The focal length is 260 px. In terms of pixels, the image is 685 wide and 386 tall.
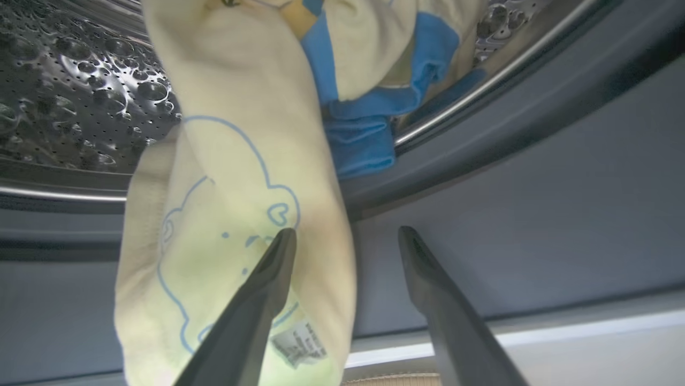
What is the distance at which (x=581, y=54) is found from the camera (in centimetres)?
7.3

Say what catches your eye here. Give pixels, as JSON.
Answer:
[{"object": "clothes", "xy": [241, 160]}, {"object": "dimpled steel drum", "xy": [80, 96]}]
